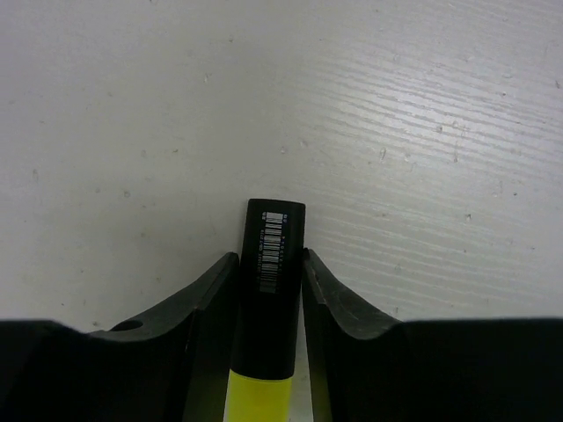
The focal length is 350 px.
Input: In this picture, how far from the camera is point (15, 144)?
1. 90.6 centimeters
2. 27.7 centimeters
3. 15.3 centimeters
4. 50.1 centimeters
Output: 3
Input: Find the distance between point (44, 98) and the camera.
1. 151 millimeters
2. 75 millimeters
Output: 1
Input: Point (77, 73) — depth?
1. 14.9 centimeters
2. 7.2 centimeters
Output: 1
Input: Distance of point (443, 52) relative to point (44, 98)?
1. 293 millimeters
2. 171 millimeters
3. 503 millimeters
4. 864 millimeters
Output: 2
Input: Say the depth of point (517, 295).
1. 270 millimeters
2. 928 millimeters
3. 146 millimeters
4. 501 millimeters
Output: 3
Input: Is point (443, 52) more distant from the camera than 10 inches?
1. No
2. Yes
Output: 1
